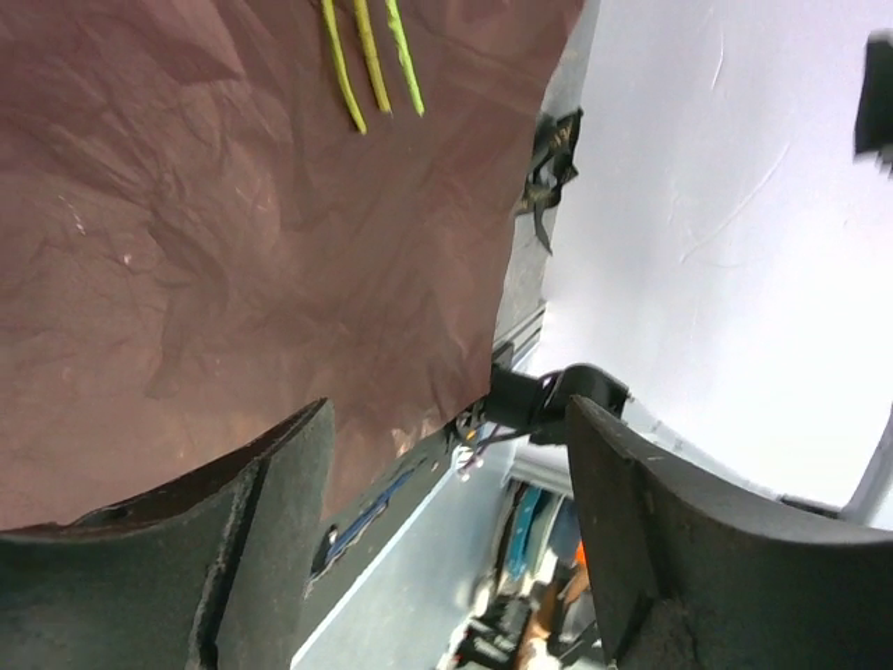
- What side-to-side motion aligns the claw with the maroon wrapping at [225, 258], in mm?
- Left by 86 mm
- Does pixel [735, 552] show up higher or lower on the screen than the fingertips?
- Lower
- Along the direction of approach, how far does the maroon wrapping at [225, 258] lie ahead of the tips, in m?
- 0.074 m
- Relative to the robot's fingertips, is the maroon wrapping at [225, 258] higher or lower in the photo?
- Higher
